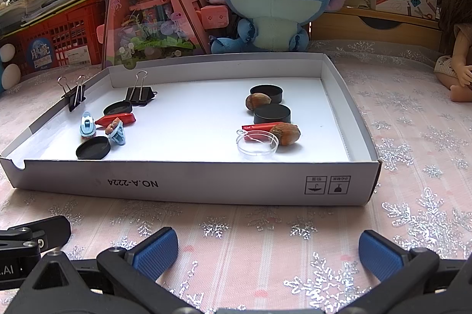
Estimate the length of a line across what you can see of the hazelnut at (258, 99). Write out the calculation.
Physical span: about 2.3 cm
Edges: (245, 105), (267, 95)
Apparent span = sqrt((267 - 245)^2 + (105 - 95)^2) = 24 px
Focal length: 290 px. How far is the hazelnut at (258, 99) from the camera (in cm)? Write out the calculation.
Depth = focal length * physical span / apparent span = 290 * 2.3 / 24 = 27.8 cm
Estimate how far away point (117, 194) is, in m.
0.175
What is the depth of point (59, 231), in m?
0.135
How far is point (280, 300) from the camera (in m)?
0.129
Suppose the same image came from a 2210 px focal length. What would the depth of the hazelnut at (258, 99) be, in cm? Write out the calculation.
Depth = focal length * physical span / apparent span = 2210 * 2.3 / 24 = 211.8 cm
